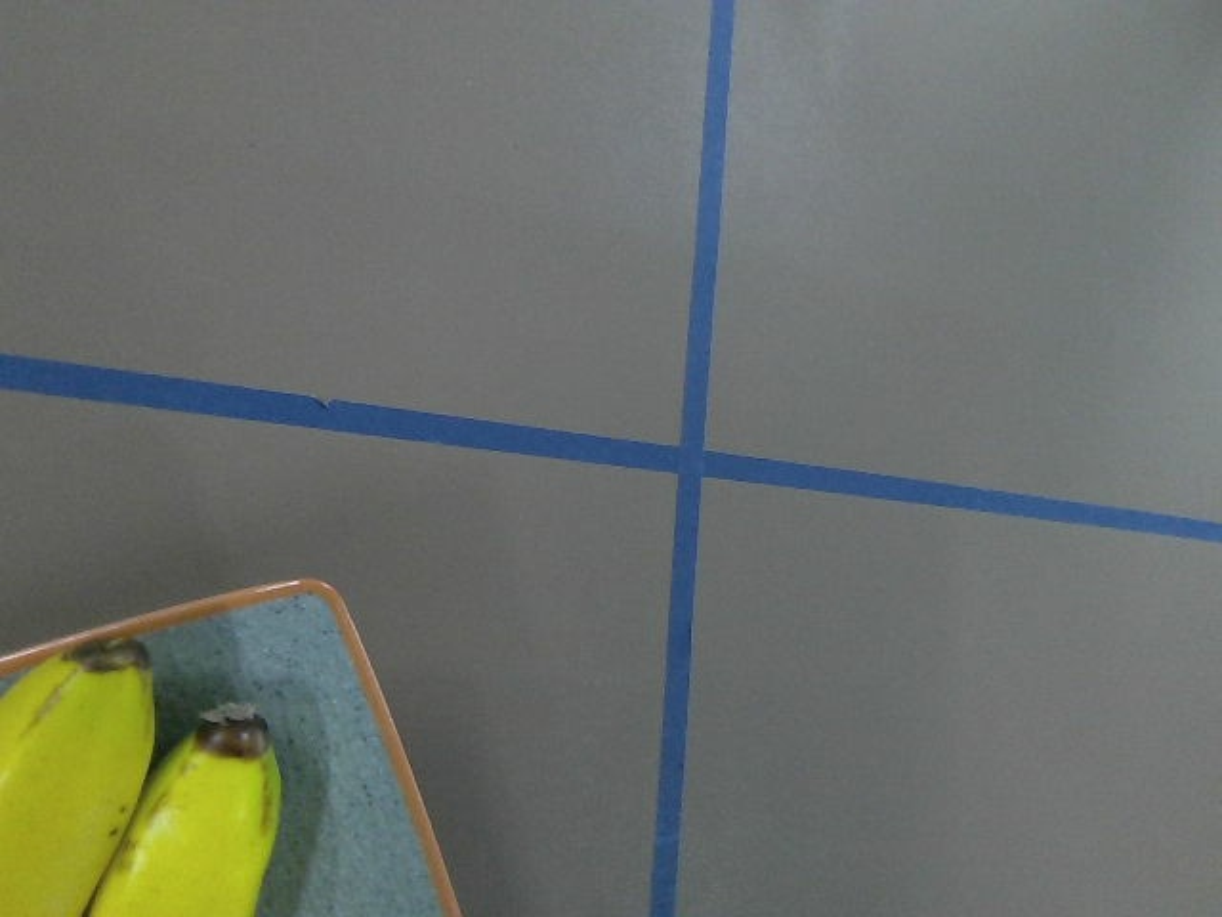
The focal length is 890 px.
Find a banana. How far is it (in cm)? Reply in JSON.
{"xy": [193, 854], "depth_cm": 19.5}
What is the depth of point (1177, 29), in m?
0.47
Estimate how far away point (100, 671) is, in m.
0.19
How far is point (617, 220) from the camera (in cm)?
33.1
